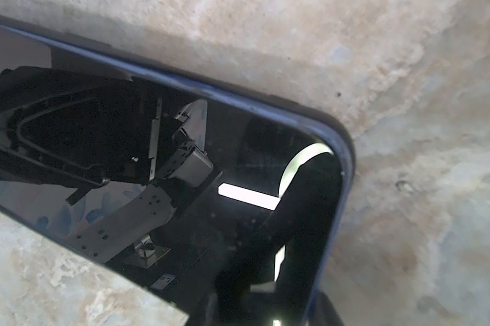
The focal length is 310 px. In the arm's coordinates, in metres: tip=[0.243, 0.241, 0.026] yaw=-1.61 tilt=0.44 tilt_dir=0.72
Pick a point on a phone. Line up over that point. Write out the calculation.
Phone: pixel (181, 176)
Going straight down, the gripper lands at: (265, 298)
Error right in the picture ≈ -0.028 m
Error up in the picture ≈ 0.037 m
Picture right, in the arm's axes = (cos(yaw), sin(yaw)) = (cos(-1.61), sin(-1.61)) = (-0.039, -0.999)
Picture up, in the arm's axes = (-sin(yaw), cos(yaw)) = (0.999, -0.039)
Move = error right * picture right + error up * picture up = -0.028 * (-0.039, -0.999) + 0.037 * (0.999, -0.039) = (0.038, 0.027) m
New position = tip + move = (0.243, 0.241) + (0.038, 0.027) = (0.281, 0.268) m
Length of the move = sqrt(0.038^2 + 0.027^2) = 0.047 m
Lined up before the move (within 0.02 m)? 0.047 >= 0.02, so no
